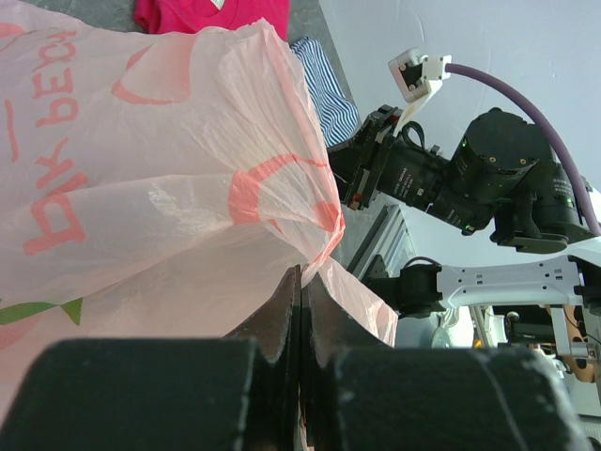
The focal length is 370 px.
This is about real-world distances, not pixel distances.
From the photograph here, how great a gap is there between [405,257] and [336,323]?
0.868 meters

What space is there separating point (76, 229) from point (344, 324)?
91 mm

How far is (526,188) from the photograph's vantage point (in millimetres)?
309

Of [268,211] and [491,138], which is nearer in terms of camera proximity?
[268,211]

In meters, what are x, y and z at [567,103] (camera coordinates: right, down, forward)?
(0.486, -0.229, 0.674)

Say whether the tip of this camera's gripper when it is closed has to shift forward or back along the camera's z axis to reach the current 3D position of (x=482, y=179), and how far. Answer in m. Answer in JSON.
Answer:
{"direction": "forward", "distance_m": 0.145}

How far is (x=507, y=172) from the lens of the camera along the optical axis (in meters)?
0.275

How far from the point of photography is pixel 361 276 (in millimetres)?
709

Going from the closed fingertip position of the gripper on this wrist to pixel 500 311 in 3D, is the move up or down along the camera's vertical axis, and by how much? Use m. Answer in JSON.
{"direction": "down", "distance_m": 0.335}

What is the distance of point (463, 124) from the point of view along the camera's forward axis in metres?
0.771

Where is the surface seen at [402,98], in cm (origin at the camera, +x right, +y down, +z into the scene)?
(20.8, -27.8, 79.1)

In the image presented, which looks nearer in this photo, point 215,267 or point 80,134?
point 80,134

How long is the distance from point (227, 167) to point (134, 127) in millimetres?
37

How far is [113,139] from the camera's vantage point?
127 mm

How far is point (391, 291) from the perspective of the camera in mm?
665

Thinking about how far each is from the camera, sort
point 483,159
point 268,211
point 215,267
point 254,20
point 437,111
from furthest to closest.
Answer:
point 437,111 → point 254,20 → point 483,159 → point 215,267 → point 268,211

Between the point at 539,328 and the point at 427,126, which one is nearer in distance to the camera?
the point at 427,126

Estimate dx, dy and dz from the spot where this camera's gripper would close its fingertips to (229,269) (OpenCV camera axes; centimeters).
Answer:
(-3.3, 0.0, 1.6)

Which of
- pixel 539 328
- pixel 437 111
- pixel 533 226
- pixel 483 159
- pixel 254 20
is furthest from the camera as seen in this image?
pixel 539 328

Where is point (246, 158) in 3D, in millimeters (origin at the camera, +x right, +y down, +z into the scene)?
(-20, -23, 123)

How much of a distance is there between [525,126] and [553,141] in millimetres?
23

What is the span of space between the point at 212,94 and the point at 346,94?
724 mm

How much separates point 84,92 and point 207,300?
96 millimetres

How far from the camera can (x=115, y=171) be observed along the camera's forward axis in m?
0.125

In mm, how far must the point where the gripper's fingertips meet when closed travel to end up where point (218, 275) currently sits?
41

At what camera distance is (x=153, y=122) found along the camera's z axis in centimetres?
12.7

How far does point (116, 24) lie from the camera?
35.6 cm
